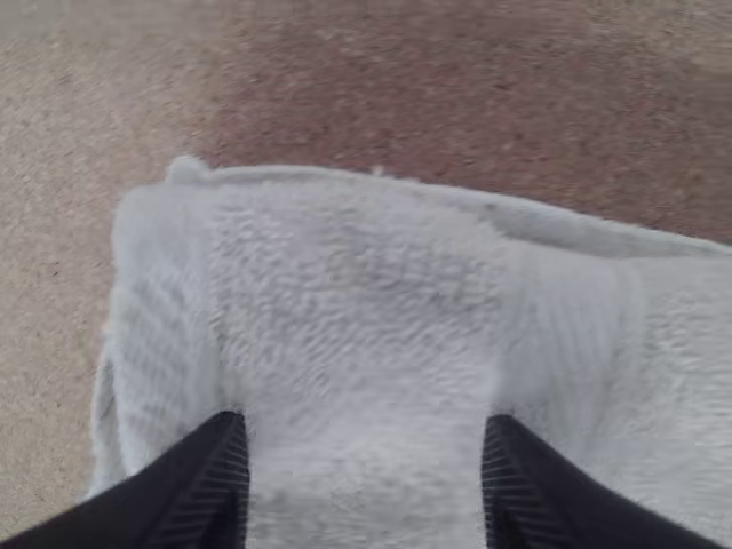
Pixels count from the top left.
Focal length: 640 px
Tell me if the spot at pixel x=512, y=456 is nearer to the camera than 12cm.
yep

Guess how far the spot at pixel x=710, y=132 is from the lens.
around 12.0cm

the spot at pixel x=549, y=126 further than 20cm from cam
nope

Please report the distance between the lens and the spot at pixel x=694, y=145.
around 12.1cm

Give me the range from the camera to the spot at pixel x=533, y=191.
around 12.1cm

